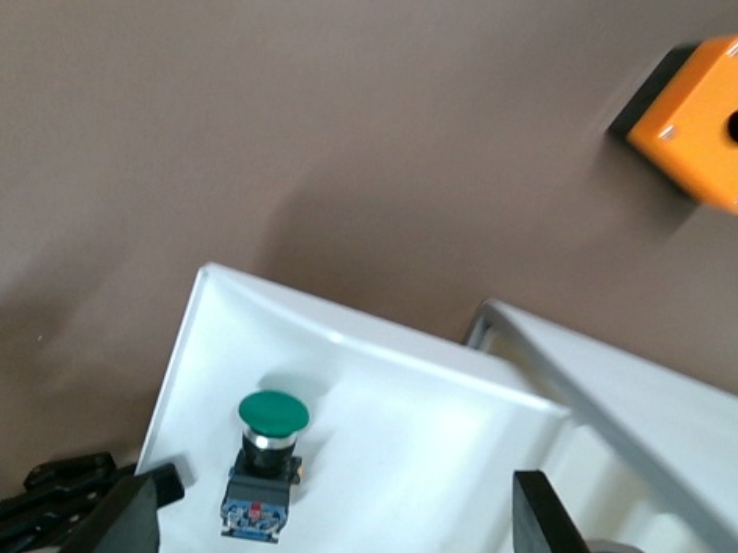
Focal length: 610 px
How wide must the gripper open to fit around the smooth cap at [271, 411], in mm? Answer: 35 mm
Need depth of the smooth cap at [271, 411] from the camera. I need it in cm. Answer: 30.9 cm
